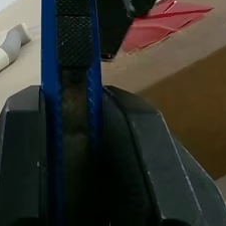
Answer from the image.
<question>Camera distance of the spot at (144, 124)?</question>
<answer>2.9 inches</answer>
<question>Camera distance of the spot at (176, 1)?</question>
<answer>9.4 inches</answer>
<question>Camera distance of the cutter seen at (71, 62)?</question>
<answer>3.4 inches</answer>
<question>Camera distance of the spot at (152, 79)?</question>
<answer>6.4 inches</answer>
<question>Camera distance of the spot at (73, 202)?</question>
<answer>3.0 inches</answer>
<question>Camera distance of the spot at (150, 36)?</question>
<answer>8.3 inches</answer>
